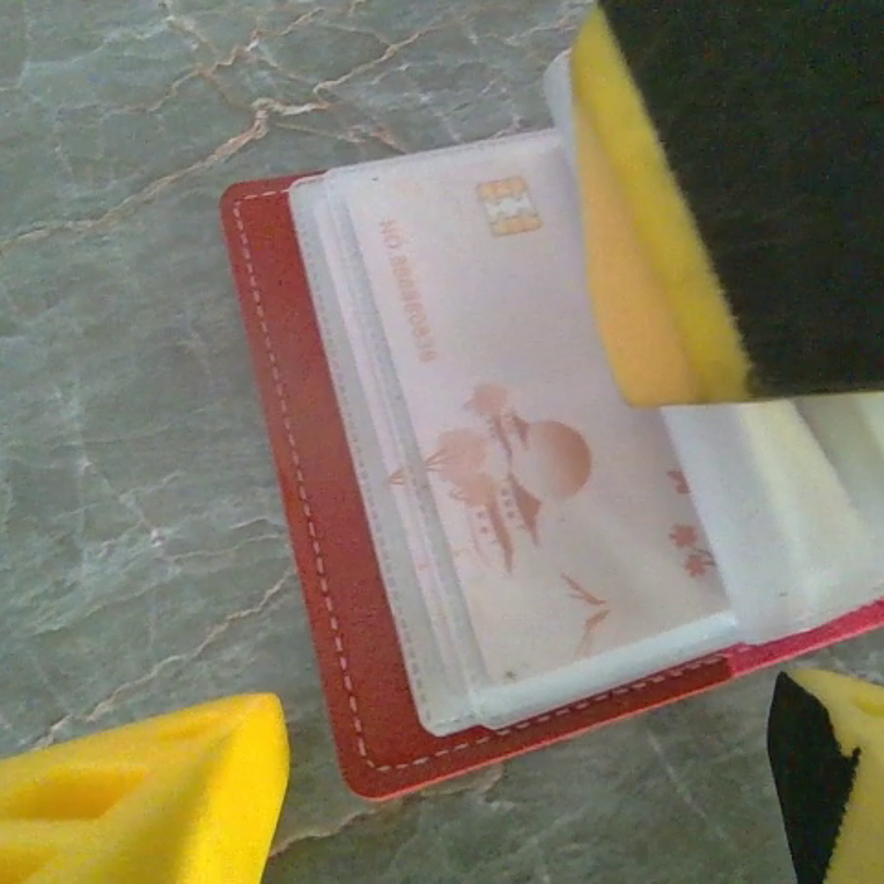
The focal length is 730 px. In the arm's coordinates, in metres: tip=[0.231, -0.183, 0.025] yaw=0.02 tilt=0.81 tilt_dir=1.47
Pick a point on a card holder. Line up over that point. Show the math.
Card holder: at (306, 553)
Spot straight below the gripper: (521, 711)
Offset right in the picture ≈ -0.033 m
Offset up in the picture ≈ 0.023 m
Picture right, in the arm's axes = (cos(yaw), sin(yaw)) = (cos(0.02), sin(0.02)) = (1.000, 0.020)
Picture up, in the arm's axes = (-sin(yaw), cos(yaw)) = (-0.020, 1.000)
Move = offset right · picture right + offset up · picture up = -0.033 · (1.000, 0.020) + 0.023 · (-0.020, 1.000) = (-0.033, 0.022) m
Goal = tip + move = (0.231, -0.183) + (-0.033, 0.022) = (0.198, -0.161) m
Distance to move = √((-0.033)² + 0.022²) = 0.040 m
Lined up already (within 0.02 m)? 0.040 ≥ 0.02, so no
